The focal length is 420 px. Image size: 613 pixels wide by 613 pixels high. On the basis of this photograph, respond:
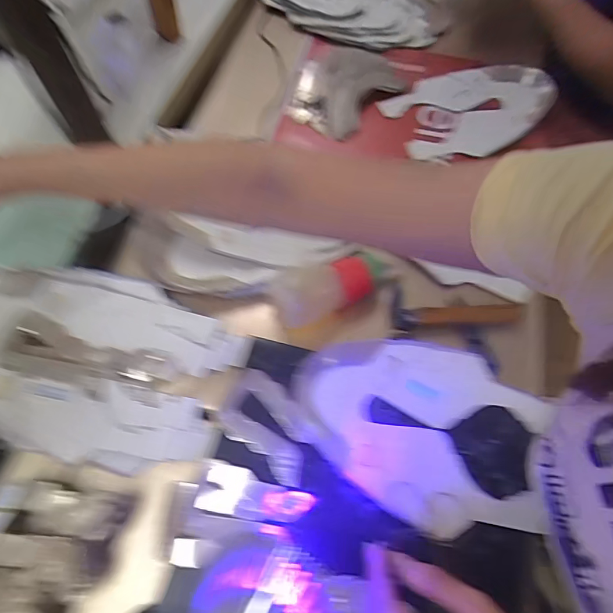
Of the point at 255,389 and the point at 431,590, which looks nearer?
the point at 431,590

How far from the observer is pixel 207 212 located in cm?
34.2

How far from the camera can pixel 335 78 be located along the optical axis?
0.66 meters

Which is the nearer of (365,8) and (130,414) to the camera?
(130,414)

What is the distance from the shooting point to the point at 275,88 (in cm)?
73.9

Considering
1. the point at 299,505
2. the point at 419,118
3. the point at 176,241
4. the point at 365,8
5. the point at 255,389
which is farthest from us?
the point at 365,8

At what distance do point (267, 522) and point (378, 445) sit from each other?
0.13 m

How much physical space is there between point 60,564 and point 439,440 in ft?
1.16

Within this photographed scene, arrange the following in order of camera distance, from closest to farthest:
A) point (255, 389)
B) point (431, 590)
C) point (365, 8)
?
point (431, 590) < point (255, 389) < point (365, 8)

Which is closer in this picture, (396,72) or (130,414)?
(130,414)

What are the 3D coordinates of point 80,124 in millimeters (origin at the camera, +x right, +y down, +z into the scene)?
(-236, -189, 437)

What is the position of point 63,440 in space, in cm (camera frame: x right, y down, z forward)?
(-23.5, 13.0, 40.6)

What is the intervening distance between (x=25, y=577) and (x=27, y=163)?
33.7 cm

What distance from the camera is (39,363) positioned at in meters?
0.42

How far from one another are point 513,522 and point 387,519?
4.52 inches

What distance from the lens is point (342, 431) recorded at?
0.42 metres

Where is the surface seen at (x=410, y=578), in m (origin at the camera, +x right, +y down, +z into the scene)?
(0.069, 0.180, 0.276)

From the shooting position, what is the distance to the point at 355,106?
65.3cm

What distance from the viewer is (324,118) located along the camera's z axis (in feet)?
2.13

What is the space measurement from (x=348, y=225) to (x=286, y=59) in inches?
22.71

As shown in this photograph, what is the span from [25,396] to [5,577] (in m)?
0.15

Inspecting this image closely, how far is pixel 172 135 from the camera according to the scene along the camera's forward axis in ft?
1.84

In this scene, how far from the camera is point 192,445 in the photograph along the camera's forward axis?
0.43 meters
